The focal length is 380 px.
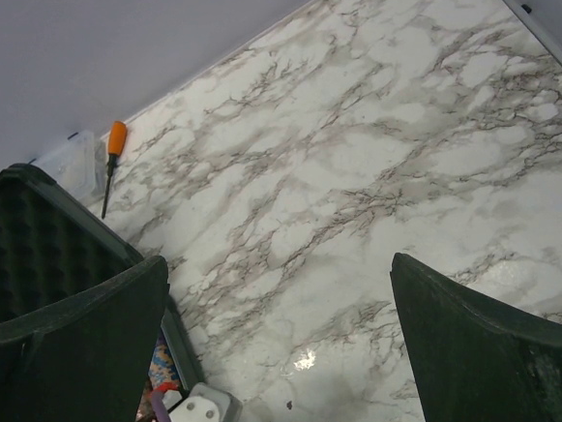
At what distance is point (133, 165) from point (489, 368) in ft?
2.330

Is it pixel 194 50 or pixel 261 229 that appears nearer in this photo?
pixel 261 229

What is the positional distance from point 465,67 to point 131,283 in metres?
0.511

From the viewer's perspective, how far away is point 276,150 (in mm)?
573

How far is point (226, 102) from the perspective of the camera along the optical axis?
0.650 meters

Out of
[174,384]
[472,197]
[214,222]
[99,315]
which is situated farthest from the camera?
[214,222]

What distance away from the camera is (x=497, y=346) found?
0.070 m

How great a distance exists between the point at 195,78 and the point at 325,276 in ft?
1.482

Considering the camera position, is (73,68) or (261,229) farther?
(73,68)

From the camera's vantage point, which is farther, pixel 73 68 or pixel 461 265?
pixel 73 68

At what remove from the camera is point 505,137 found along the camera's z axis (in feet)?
1.425

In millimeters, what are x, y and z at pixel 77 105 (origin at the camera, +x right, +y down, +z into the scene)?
(-372, -192, 704)

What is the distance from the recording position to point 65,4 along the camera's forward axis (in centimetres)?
55.3

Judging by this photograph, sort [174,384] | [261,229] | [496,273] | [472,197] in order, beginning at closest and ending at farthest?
[496,273] → [472,197] → [174,384] → [261,229]

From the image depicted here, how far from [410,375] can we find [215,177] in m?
0.394

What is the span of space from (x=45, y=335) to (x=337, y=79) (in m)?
0.553

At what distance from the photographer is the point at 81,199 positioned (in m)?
0.703

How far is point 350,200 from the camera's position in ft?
1.623

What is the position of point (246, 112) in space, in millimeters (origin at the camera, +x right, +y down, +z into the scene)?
(-57, -160, 624)

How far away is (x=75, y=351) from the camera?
8.7cm

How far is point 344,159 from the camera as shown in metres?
0.518

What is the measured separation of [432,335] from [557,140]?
1.383ft

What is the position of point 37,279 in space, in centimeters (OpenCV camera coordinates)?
(-34.2, 9.6, 53.8)
